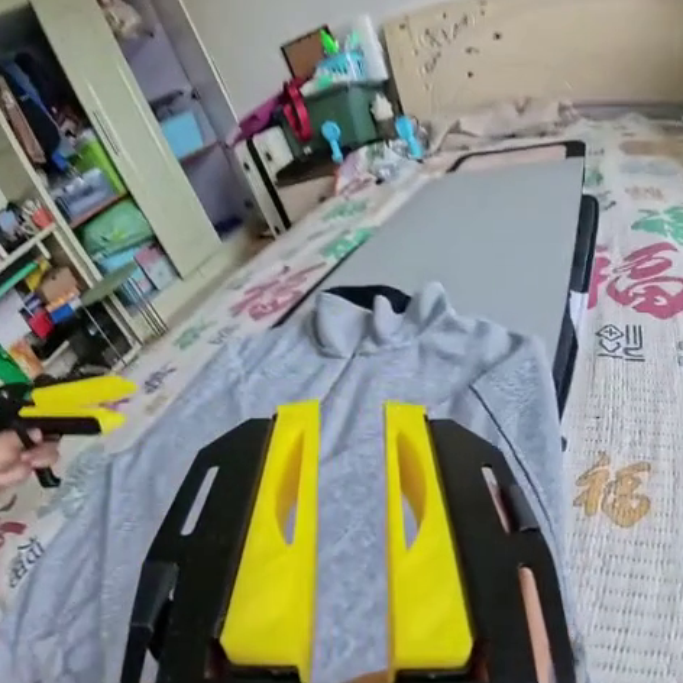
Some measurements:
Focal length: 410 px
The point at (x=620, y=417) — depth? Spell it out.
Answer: Thirty-one centimetres.
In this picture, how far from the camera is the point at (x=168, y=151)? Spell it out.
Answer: Two hundred thirty-three centimetres.
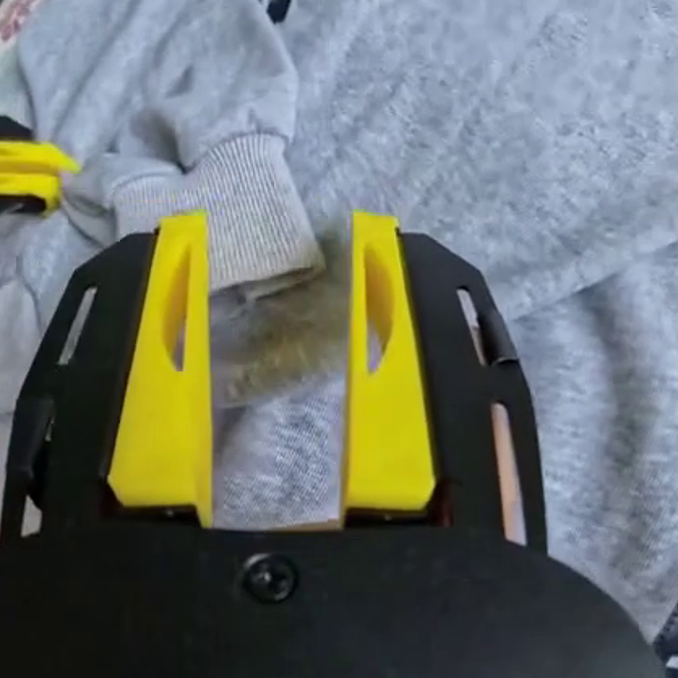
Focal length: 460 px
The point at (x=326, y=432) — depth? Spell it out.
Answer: Sixteen centimetres.
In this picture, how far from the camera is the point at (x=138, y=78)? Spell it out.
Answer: Twenty-three centimetres.
